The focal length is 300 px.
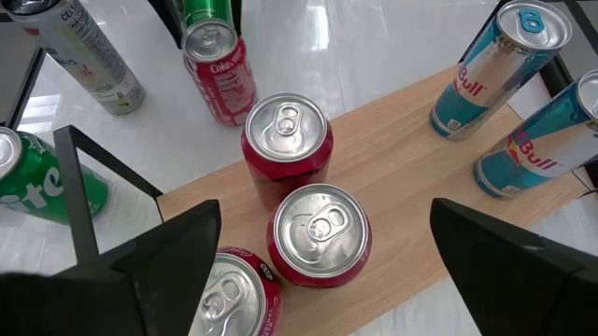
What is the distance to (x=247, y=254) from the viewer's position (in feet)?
0.595

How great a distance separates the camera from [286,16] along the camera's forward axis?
0.477m

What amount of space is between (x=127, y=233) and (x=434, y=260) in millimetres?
326

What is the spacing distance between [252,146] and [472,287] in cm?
14.6

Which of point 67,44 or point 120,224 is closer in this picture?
point 67,44

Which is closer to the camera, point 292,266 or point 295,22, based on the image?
point 292,266

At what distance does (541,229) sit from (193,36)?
1.386 ft

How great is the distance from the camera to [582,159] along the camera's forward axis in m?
0.219

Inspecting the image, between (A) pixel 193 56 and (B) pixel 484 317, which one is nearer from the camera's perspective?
(B) pixel 484 317

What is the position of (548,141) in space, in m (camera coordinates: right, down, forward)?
(0.187, -0.019, 0.224)

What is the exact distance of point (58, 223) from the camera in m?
0.341

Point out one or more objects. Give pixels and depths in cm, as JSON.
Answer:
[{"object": "shelf", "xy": [392, 187], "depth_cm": 31.4}]

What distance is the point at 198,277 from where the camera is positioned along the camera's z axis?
8.8cm

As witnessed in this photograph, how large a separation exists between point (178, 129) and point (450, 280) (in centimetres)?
36.5

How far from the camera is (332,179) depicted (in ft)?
1.039

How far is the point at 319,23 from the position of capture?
470mm

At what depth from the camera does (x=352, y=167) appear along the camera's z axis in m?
0.322

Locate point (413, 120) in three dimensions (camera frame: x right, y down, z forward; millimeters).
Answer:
(131, -53, 345)
